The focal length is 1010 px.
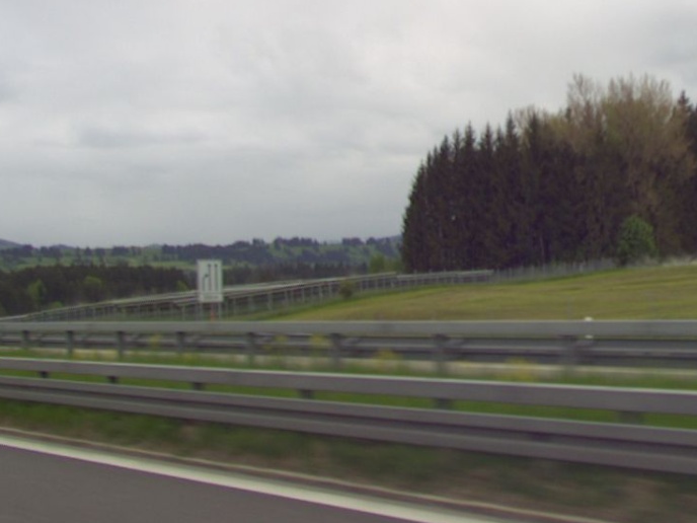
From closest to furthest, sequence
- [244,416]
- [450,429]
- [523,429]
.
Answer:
[523,429] < [450,429] < [244,416]

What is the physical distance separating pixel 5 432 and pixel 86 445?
2.22 meters

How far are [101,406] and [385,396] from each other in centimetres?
421

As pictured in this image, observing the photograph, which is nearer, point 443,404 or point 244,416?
point 443,404

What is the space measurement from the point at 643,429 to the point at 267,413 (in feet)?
14.9

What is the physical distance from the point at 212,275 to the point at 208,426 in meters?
39.8

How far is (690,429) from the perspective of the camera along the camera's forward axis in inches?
309

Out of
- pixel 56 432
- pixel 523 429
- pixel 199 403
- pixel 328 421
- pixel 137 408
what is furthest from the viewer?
pixel 56 432

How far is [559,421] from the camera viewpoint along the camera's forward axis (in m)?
7.43

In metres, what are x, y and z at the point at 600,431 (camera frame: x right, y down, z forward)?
(1.84, 1.20, 7.13)

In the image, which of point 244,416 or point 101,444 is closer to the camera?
point 244,416

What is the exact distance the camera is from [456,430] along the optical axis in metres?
8.32

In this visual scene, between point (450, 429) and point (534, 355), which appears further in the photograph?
point (534, 355)

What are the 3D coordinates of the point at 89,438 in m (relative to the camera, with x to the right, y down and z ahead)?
(-2.99, 2.05, 12.53)

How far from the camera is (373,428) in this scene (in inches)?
353

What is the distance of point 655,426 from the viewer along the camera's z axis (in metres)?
8.05

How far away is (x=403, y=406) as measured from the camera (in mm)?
8774

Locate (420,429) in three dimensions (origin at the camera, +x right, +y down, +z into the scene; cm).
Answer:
(64, 140, 865)

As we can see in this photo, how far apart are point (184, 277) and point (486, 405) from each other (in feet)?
137

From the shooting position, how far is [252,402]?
10.4 meters

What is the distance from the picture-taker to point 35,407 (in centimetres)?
1413

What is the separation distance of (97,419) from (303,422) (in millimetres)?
3852

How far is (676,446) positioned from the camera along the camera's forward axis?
6.73 meters
